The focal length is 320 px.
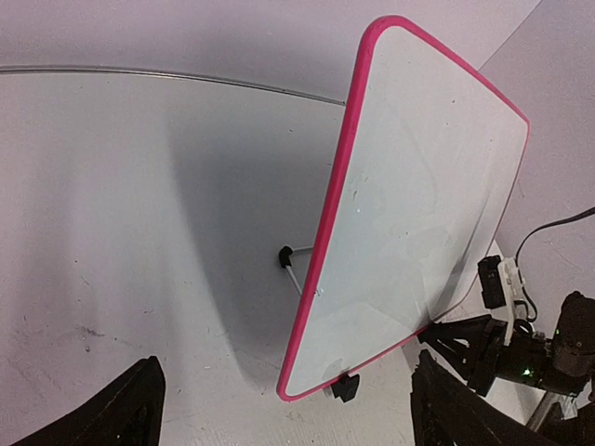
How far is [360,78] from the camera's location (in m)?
0.139

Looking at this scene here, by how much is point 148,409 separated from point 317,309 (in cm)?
12.3

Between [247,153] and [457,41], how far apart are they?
0.545m

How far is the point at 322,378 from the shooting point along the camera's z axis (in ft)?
0.786

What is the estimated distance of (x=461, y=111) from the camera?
19.2 cm

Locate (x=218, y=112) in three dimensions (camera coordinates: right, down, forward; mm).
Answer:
(-102, -150, 429)

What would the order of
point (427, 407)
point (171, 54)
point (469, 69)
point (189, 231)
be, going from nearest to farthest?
point (427, 407) → point (469, 69) → point (189, 231) → point (171, 54)

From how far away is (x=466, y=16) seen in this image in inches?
19.53

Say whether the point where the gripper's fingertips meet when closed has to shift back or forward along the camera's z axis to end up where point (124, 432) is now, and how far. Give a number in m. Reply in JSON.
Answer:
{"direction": "back", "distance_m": 0.022}

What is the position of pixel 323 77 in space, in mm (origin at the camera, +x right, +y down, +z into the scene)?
(67, -272, 572)

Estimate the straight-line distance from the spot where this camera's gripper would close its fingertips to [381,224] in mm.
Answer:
120

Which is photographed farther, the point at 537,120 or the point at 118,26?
the point at 537,120

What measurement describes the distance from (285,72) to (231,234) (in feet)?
1.159

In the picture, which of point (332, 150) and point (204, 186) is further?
point (332, 150)

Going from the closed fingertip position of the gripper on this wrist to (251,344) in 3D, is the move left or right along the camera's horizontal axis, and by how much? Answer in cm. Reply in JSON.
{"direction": "left", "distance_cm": 3.6}

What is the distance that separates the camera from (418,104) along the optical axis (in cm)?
16.5

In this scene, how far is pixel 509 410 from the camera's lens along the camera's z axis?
37.0cm

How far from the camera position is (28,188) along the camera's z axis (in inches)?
9.79

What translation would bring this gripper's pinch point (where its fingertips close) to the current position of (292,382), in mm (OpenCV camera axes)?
(2, 71, 121)

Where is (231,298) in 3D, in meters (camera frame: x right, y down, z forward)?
(-0.055, 0.078, 0.295)

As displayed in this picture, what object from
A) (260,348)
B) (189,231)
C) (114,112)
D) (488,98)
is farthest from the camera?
(114,112)

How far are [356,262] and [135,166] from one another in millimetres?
266

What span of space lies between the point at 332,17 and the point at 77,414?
0.569 m

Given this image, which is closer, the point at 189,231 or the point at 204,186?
the point at 189,231

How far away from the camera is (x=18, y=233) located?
0.731 ft

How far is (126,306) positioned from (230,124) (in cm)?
28.3

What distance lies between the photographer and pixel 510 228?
2.006 ft
